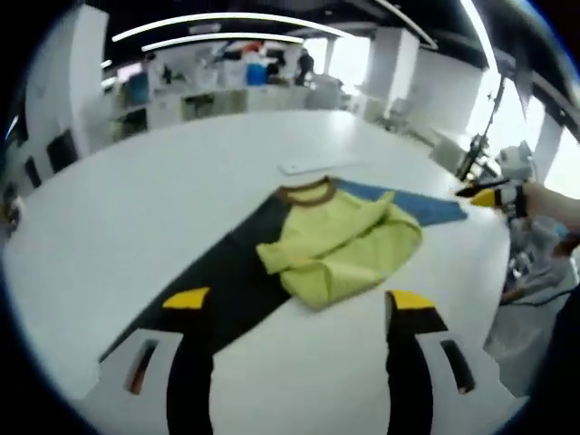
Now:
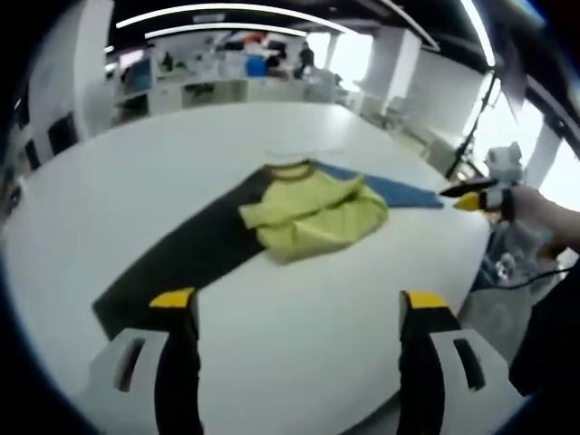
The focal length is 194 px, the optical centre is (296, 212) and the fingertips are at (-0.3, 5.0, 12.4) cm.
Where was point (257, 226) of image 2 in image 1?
[281, 270]
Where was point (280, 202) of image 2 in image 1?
[303, 235]
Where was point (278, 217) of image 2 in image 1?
[303, 256]
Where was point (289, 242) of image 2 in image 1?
[319, 286]
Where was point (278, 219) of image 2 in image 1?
[303, 259]
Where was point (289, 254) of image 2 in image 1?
[321, 301]
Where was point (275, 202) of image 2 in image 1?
[297, 236]
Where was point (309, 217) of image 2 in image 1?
[338, 250]
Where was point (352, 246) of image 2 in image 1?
[388, 279]
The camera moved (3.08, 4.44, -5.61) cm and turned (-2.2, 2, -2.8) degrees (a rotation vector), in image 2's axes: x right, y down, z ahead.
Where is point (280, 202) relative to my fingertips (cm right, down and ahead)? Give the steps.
In image 1: (303, 235)
Lens distortion: small
Corrected for the turn = (303, 235) rotated by (2.2, -2, 2.8) degrees = (295, 228)
Disparity in y = 228 - 202 = 26 px
Pixels from centre = 228 - 212 = 16 px
Depth = (focal length × move down - pixels from centre × move ahead) / disparity = (194 × 4.44 - 16 × (-5.61)) / 26 = (861.36 - (-89.76)) / 26 = 951.12 / 26 = 36.6 cm
Right of the camera = (x - centre x) × depth / focal length = (280 - 296) × 36.6 / 194 = -3.0 cm
Down from the camera = (y - centre y) × depth / focal length = (202 - 212) × 36.6 / 194 = -1.9 cm
From the fingertips = (right, down, depth) - fingertips = (-3.0, -1.9, 36.6) - (-0.3, 5.0, 12.4) = (-2.7, -6.9, 24.2) cm
Between the fingers? no
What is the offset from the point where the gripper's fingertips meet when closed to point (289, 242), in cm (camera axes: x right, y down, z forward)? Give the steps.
In image 1: (319, 286)
Lens distortion: too large to triangulate
Depth ≈ 29.7 cm
Right of the camera = (x - centre x) × depth / focal length = (289 - 296) × 29.7 / 194 = -1.1 cm
Down from the camera = (y - centre y) × depth / focal length = (242 - 212) × 29.7 / 194 = 4.6 cm
From the fingertips = (right, down, depth) - fingertips = (-1.1, 4.6, 29.7) - (-0.3, 5.0, 12.4) = (-0.8, -0.4, 17.3) cm
Between the fingers? no
